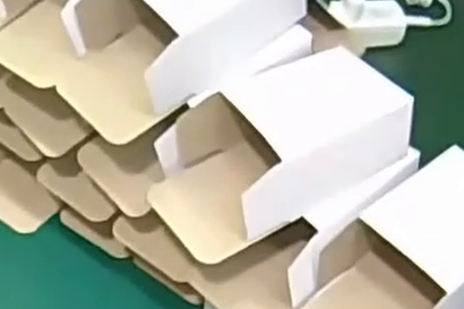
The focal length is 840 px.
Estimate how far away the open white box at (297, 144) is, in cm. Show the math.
Endpoints: (156, 214), (388, 80)
Real size ≈ 14.9 cm
Size in the image = √((388 - 156)² + (214 - 80)²) = 268 px
Distance = focal length · real size / size in the image = 840 · 14.9 / 268 = 46.7 cm
